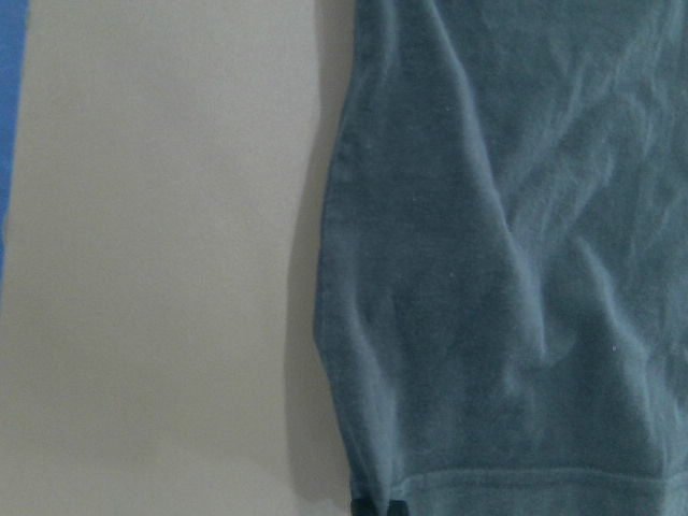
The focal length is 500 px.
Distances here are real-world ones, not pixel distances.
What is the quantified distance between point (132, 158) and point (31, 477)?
3.81 inches

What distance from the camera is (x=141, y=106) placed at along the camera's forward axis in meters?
0.148

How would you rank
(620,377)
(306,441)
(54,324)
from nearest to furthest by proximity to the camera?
(54,324) < (306,441) < (620,377)

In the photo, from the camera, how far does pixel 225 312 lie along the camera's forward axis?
15.6 centimetres

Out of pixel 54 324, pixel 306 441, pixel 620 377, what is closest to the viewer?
pixel 54 324

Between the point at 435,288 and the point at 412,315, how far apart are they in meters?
0.012

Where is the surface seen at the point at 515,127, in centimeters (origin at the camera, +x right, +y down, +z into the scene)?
(6.2, -4.8, 18.0)

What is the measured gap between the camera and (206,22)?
0.500 ft

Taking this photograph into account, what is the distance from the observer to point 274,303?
0.160m

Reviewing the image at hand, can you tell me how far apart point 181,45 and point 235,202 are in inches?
1.95

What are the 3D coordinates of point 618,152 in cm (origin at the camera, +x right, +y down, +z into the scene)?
(10.7, -4.2, 19.4)

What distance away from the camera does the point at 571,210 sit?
188 millimetres

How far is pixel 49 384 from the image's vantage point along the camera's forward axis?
14.3 cm

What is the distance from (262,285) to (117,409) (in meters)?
0.056

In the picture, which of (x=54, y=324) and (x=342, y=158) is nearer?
(x=54, y=324)

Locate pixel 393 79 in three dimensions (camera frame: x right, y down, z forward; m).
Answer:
(0.016, -0.060, 0.166)

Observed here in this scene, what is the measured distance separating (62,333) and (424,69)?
13.9 centimetres

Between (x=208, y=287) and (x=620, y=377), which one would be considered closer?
(x=208, y=287)

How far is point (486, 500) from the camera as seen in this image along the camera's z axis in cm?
18.6

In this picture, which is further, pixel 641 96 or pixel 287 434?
pixel 641 96

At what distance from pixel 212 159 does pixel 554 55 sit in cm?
13.0

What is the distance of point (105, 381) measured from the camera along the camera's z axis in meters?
0.147

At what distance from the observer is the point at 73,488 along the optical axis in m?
0.146
